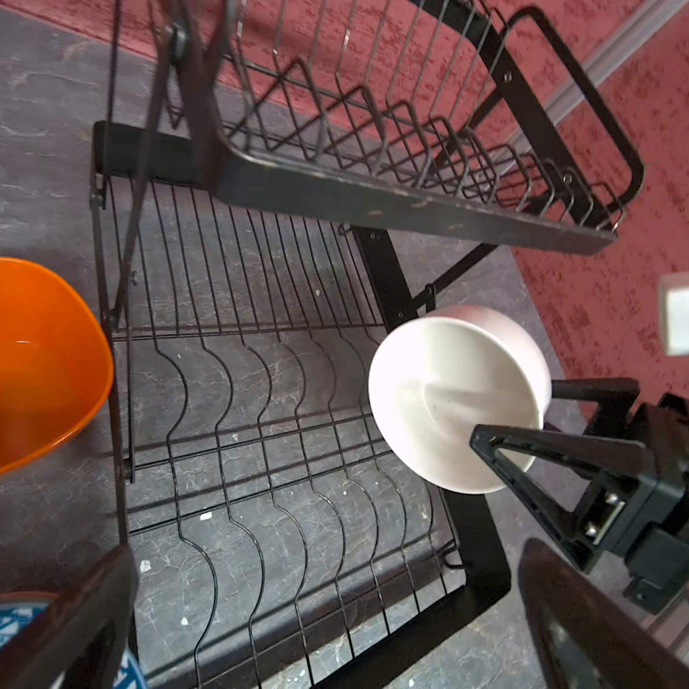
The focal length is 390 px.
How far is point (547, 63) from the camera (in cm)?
62.6
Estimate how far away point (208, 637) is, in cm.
26.1
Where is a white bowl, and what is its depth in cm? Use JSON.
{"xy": [460, 371], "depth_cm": 25.2}
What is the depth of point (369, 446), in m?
0.364
